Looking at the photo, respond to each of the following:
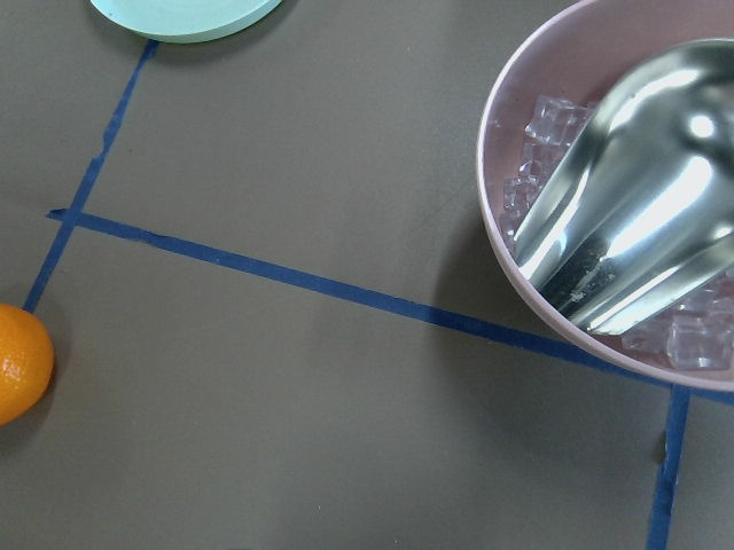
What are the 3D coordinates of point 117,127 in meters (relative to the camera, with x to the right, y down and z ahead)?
(-0.182, -0.106, 0.385)

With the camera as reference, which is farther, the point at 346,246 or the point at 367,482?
the point at 346,246

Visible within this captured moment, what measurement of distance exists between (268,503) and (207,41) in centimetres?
32.7

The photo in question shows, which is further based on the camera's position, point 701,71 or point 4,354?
point 4,354

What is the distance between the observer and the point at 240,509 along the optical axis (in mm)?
308

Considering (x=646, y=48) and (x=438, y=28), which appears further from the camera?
(x=438, y=28)

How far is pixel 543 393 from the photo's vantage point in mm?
309

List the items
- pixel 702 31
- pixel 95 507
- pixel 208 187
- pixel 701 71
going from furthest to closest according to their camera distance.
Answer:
pixel 208 187
pixel 95 507
pixel 702 31
pixel 701 71

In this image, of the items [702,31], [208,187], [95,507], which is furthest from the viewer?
[208,187]

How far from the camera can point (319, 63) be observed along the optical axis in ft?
1.258

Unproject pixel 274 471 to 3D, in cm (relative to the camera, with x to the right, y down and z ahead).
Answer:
(-5.5, 11.7, 31.2)

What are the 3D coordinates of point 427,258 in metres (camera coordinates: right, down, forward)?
(0.037, -0.009, 0.337)

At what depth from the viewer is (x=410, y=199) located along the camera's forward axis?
34.9 centimetres

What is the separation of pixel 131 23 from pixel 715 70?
1.252 ft

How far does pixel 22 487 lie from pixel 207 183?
22.2cm

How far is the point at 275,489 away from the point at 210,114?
0.258 meters

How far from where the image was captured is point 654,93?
25.4 centimetres

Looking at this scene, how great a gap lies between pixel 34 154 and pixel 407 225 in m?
0.277

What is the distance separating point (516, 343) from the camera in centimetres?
31.8

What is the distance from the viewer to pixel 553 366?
313mm

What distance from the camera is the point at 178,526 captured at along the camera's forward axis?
1.014ft

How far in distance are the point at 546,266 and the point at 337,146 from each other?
17.1 cm

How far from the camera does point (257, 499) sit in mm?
309
